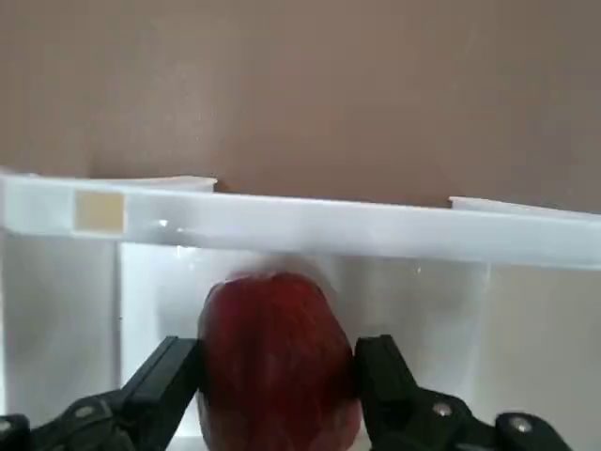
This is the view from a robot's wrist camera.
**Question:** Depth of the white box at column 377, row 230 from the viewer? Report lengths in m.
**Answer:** 0.078 m

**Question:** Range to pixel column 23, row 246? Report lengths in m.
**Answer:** 0.127 m

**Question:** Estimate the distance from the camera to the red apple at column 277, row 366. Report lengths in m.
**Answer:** 0.114 m

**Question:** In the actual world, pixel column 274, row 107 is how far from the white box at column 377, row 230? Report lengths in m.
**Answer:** 0.118 m

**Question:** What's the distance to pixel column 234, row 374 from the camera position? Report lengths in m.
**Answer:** 0.118 m

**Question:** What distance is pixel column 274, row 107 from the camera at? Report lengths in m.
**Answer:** 0.176 m

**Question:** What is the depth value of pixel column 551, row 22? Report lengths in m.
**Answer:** 0.181 m

